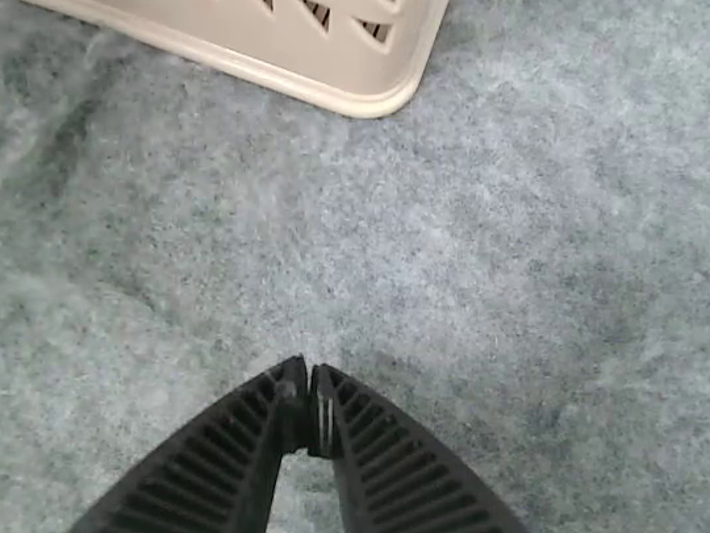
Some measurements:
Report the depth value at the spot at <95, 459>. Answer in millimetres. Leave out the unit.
145
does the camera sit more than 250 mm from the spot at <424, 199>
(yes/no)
no
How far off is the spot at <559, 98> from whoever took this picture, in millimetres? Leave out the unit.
194
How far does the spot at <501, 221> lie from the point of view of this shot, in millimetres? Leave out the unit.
178
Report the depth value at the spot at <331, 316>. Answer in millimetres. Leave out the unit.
163
